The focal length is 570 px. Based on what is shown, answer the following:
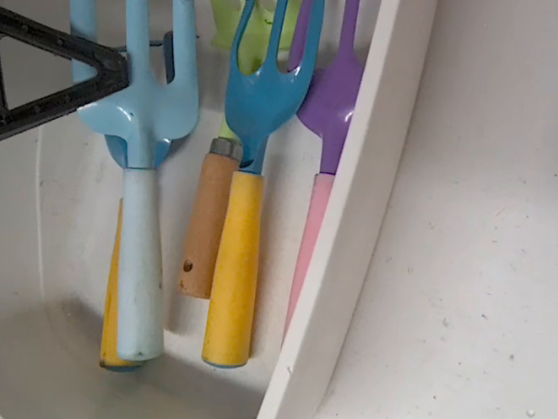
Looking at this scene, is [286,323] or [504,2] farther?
[286,323]

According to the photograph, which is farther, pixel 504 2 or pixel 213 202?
pixel 213 202

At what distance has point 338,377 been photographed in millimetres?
295

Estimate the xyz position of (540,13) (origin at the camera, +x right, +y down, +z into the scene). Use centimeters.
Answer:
(12.8, -8.8, 26.9)

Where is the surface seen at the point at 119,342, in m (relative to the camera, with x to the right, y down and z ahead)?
(-0.089, 0.073, 0.342)

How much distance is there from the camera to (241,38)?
34.8cm

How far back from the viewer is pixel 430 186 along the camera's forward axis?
28.5 centimetres

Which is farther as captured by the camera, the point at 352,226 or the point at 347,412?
the point at 347,412

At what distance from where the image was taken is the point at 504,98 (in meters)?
0.27

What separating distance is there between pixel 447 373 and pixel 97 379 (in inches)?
8.82

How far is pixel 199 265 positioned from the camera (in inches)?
12.98

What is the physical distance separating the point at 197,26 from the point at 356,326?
0.22 metres

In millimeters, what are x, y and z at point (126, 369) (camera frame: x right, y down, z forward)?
(-90, 92, 360)

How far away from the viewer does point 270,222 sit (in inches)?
13.27

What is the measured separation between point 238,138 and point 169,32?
0.304 feet

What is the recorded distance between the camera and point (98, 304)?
410 millimetres

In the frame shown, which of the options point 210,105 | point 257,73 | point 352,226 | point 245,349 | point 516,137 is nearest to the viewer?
point 352,226

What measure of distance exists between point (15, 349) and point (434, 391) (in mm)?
264

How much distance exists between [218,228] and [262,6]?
12.7cm

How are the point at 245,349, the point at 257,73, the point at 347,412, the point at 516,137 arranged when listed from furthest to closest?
the point at 257,73, the point at 245,349, the point at 347,412, the point at 516,137

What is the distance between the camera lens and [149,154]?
1.157 ft

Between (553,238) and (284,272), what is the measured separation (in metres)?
0.15

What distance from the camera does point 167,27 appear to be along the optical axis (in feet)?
1.36
